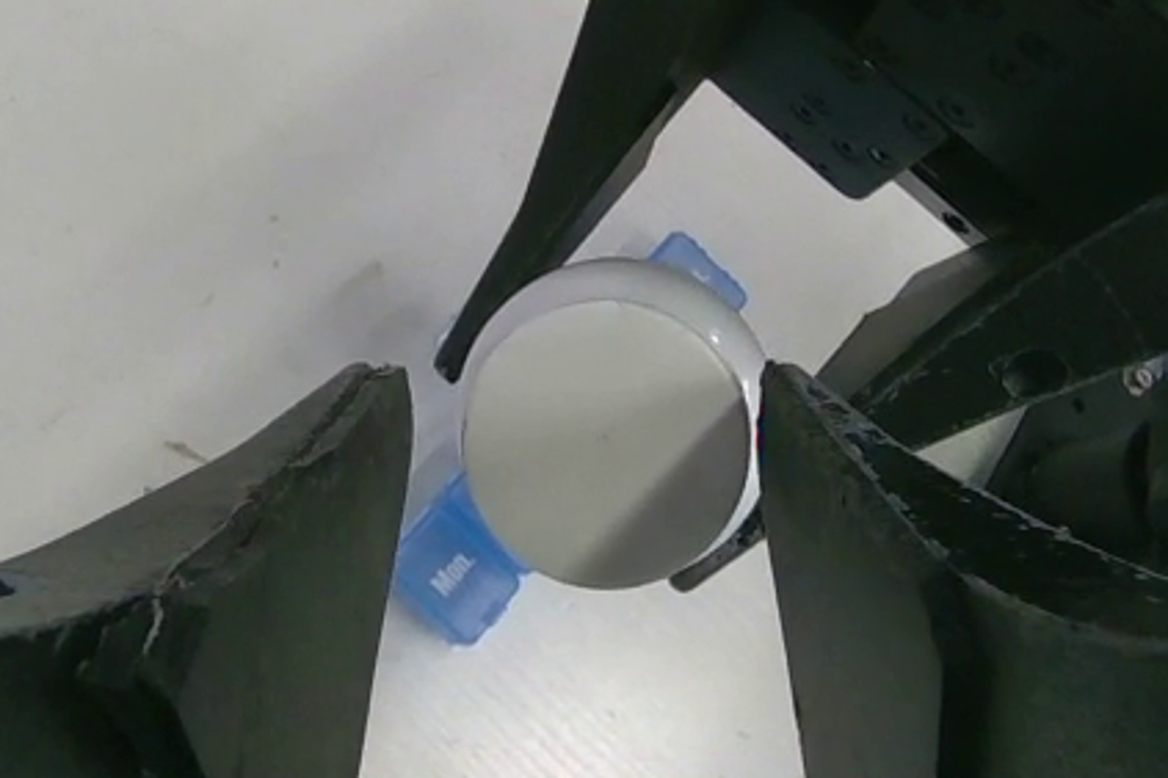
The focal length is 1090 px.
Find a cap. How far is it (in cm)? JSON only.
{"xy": [606, 423], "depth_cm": 14.4}
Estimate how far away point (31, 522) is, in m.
0.316
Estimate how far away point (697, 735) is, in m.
0.371
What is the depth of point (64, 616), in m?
0.060
